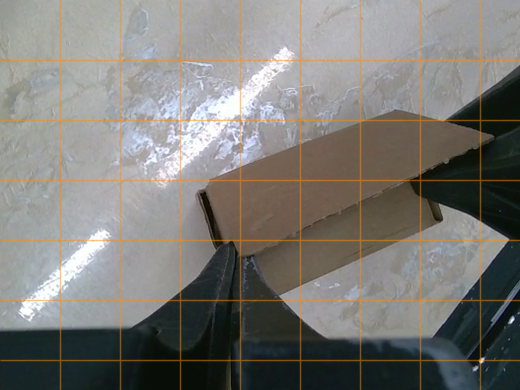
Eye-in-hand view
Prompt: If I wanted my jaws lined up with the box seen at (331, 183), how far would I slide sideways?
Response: Right: 0.038 m

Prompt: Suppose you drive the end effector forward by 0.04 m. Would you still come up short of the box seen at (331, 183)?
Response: No

